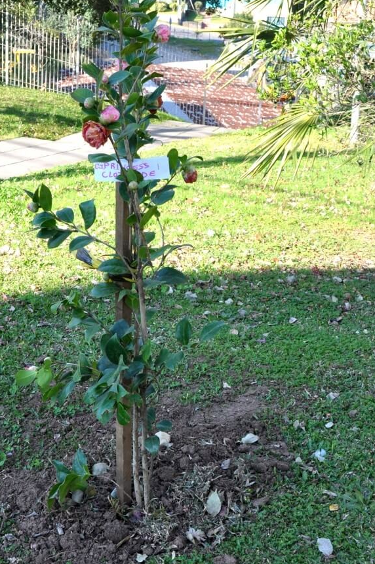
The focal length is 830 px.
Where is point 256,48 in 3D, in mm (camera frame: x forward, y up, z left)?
(5920, 1688, -501)

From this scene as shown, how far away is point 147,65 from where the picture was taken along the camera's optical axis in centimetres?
267

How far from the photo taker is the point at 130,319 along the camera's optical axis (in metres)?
2.95

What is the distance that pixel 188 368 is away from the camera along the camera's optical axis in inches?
169

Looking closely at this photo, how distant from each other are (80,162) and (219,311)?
16.3 feet

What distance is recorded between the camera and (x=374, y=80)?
195 inches

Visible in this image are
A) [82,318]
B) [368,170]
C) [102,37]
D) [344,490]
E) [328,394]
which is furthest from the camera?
[102,37]

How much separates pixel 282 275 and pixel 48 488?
2919 mm

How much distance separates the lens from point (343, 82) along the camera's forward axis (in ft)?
16.5

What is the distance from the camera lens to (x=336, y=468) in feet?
11.4

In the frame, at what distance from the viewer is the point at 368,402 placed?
3971 mm

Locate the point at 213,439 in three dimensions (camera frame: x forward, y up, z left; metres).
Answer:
(3.57, -0.67, -0.11)

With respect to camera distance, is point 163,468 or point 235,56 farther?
point 235,56

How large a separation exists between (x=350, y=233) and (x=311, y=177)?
225 cm

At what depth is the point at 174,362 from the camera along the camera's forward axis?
8.91 feet

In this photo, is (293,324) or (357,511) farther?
(293,324)

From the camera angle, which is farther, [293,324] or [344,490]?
[293,324]

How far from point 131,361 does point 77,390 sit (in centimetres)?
132

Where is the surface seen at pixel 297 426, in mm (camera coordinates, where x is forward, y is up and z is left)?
(3730, -639, -488)

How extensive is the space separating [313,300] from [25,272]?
194 cm

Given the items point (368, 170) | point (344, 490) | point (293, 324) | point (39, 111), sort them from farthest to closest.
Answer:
point (39, 111) → point (368, 170) → point (293, 324) → point (344, 490)

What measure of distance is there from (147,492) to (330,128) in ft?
11.3

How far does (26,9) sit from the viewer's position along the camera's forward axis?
15.9 m
